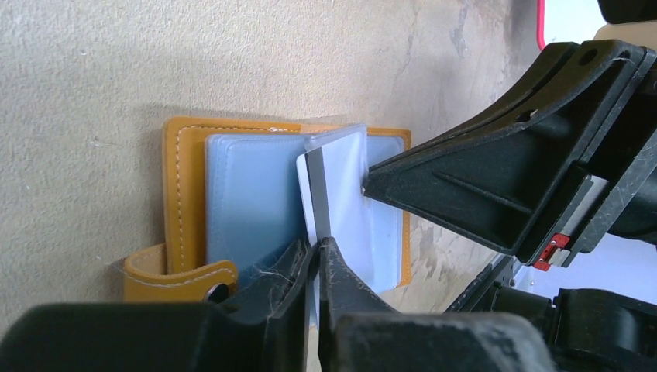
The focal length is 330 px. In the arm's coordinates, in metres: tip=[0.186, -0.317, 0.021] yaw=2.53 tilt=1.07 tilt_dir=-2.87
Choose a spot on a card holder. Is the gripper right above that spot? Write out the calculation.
Card holder: pixel (172, 282)
Where the gripper would land: (295, 240)
Gap right in the image ≈ -0.066 m
Gap up in the image ≈ 0.004 m
Image right, in the arm's axes = (cos(yaw), sin(yaw)) = (cos(2.53), sin(2.53)) = (-0.819, 0.574)
Image up, in the arm's axes = (-sin(yaw), cos(yaw)) = (-0.574, -0.819)
Move = gap right × image right + gap up × image up = -0.066 × (-0.819, 0.574) + 0.004 × (-0.574, -0.819) = (0.052, -0.041) m
New position = tip + move = (0.186, -0.317) + (0.052, -0.041) = (0.238, -0.358) m
Length of the move = √(0.052² + (-0.041)²) = 0.066 m
Lined up (within 0.02 m)? 0.066 ≥ 0.02, so no
